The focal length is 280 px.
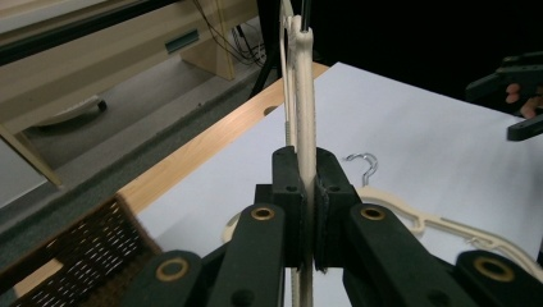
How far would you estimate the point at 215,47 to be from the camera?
1787mm

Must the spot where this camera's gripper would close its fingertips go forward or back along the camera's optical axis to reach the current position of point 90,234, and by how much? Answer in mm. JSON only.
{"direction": "forward", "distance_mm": 226}

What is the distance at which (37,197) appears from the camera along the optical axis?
127.6 centimetres

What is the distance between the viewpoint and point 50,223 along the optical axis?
48.09 inches

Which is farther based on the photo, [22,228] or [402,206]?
[22,228]

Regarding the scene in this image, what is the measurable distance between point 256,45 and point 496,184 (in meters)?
1.979

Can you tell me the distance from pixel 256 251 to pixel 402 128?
1.852 feet

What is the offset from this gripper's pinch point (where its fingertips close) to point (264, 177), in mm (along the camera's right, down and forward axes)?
(-23, 35, 381)

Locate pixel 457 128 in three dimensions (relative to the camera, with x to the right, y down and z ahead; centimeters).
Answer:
(36.3, -4.9, 53.9)

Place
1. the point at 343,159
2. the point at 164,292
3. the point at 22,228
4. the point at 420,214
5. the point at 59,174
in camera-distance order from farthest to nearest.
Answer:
the point at 59,174 → the point at 22,228 → the point at 343,159 → the point at 420,214 → the point at 164,292

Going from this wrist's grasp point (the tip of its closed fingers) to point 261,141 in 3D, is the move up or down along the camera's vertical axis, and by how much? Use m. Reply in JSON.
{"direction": "up", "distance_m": 0.032}

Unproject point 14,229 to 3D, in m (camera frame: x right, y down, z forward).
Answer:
(-1.109, 0.329, 1.190)

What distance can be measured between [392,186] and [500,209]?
153mm

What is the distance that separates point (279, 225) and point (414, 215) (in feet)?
1.359

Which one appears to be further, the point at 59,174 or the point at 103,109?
the point at 103,109

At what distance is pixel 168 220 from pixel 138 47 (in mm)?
1216

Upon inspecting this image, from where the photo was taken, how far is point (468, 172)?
0.466 m

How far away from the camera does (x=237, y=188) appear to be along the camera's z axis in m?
0.482

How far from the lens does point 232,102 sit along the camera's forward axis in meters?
1.727

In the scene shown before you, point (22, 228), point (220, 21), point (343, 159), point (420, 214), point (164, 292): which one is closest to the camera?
point (164, 292)

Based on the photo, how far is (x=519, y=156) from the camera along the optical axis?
0.479 meters

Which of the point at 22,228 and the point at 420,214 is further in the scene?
the point at 22,228

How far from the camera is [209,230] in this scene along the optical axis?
1.410 ft

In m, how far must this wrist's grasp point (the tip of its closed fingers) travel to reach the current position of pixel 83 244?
0.345

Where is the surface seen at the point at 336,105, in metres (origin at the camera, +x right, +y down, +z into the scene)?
(0.144, -0.108, 0.623)

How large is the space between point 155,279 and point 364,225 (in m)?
0.048

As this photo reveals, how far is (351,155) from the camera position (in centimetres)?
51.5
